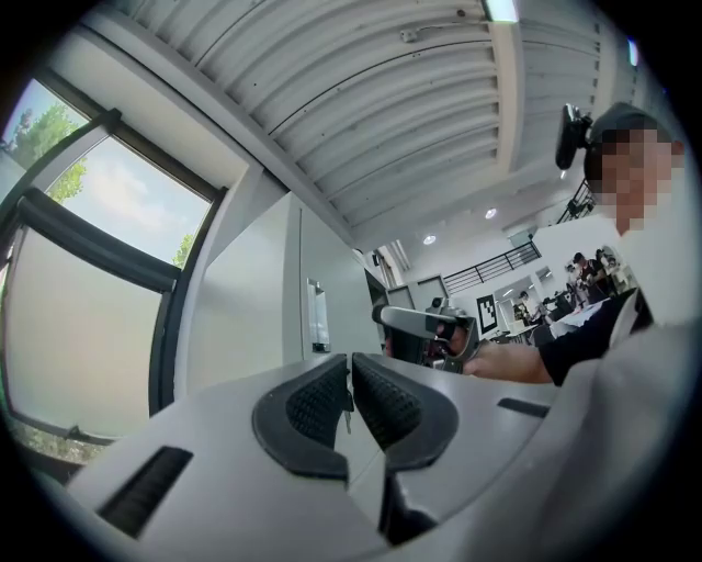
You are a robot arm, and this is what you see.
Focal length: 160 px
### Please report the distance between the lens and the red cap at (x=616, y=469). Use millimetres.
No red cap visible

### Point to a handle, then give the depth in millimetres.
(x=316, y=318), 227 millimeters

